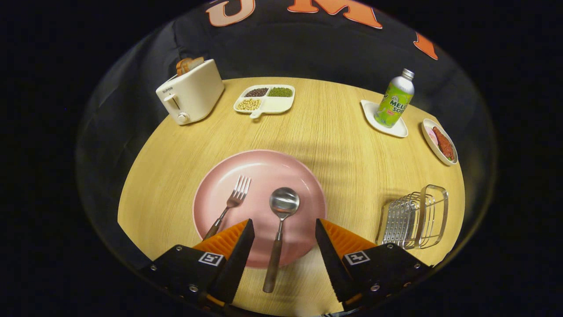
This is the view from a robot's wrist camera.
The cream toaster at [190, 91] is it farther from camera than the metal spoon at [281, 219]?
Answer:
yes
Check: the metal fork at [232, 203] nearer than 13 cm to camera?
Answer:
no
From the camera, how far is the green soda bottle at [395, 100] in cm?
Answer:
Its depth is about 21.6 cm.
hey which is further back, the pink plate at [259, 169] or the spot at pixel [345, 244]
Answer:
The pink plate at [259, 169] is deeper.
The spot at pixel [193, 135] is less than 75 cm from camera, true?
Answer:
yes
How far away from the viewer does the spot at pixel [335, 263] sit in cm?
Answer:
Looks like 6.9 cm.
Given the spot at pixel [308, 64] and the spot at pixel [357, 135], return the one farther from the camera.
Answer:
The spot at pixel [308, 64] is more distant.
